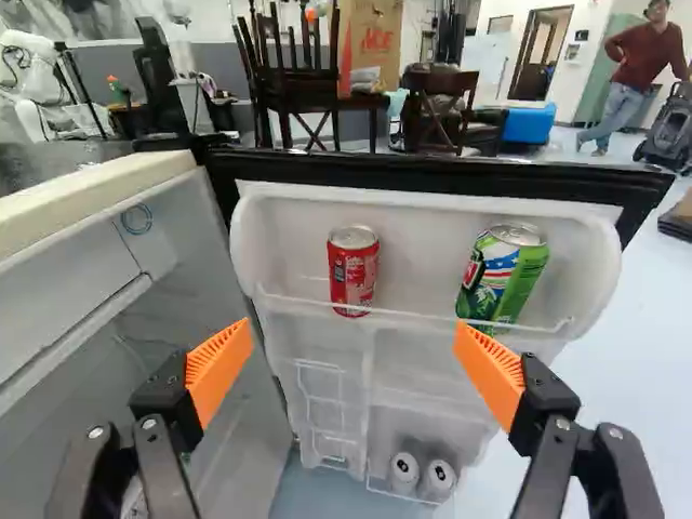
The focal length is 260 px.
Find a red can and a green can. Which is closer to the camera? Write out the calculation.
Red can: at (351, 245), depth ≈ 26.3 cm
Green can: at (510, 254), depth ≈ 23.3 cm
Depths: 23.3 < 26.3
Closer to the camera: green can
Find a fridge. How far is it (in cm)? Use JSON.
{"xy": [159, 248], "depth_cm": 35.6}
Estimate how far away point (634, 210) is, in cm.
24.1
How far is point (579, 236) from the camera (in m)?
0.25
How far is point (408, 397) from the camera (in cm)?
41.4
